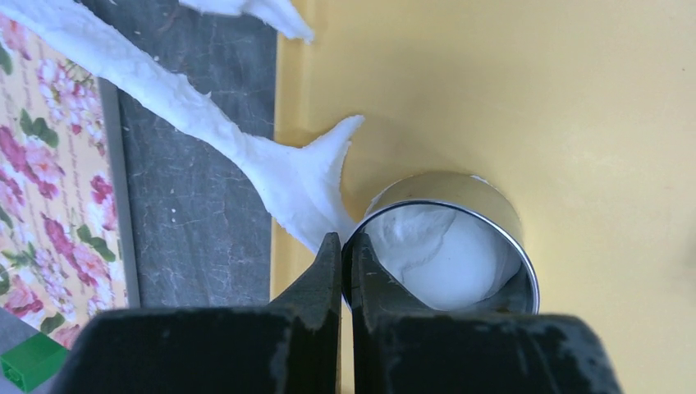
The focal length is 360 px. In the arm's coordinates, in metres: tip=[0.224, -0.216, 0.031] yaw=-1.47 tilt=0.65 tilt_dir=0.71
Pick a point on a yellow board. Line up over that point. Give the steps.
Yellow board: pixel (530, 93)
Going straight down, the gripper lands at: (364, 225)
Error right in the image ≈ 0.060 m
Error up in the image ≈ 0.060 m
Image right, in the arm's axes = (cos(yaw), sin(yaw)) = (cos(-1.47), sin(-1.47)) = (0.101, -0.995)
Image up, in the arm's axes = (-sin(yaw), cos(yaw)) = (0.995, 0.101)
Move = error right × image right + error up × image up = 0.060 × (0.101, -0.995) + 0.060 × (0.995, 0.101) = (0.066, -0.054) m
Target = tip + move = (0.224, -0.216) + (0.066, -0.054) = (0.290, -0.270) m
Length of the move = √(0.066² + (-0.054)²) = 0.085 m
Lined up before the move (within 0.02 m)? 0.085 ≥ 0.02, so no
